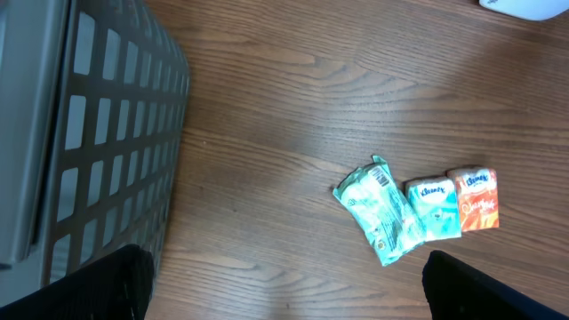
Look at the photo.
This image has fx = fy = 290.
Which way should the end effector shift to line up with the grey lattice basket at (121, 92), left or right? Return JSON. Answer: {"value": "left"}
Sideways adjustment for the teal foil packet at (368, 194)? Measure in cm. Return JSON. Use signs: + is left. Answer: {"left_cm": -10.2}
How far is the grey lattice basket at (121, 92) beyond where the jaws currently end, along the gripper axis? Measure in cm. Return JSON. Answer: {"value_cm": 10.2}
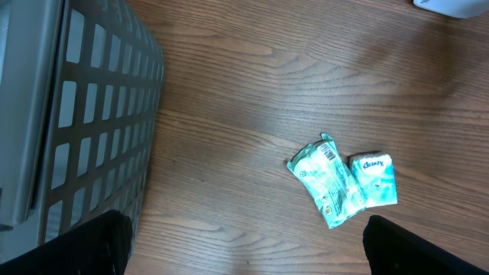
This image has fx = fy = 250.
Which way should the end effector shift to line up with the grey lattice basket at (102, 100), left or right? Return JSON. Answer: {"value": "left"}
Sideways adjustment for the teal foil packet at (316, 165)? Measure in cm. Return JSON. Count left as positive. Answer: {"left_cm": -10.2}
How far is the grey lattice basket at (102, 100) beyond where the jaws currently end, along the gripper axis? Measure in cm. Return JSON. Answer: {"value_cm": 9.6}
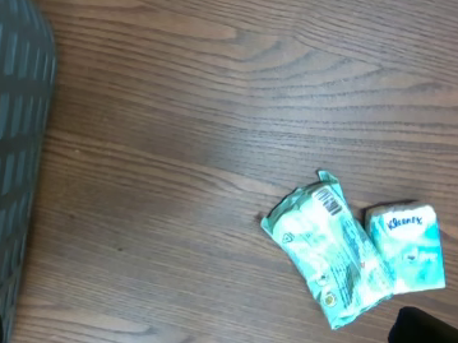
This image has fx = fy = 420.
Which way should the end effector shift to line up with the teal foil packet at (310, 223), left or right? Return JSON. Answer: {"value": "right"}
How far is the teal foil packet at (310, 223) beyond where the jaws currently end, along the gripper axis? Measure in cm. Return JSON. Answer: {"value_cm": 23.3}
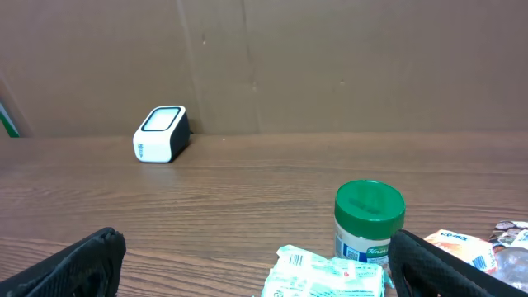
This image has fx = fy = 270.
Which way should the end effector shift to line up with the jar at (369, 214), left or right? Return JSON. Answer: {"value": "right"}
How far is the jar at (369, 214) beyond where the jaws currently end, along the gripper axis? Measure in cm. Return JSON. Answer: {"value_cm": 12.6}
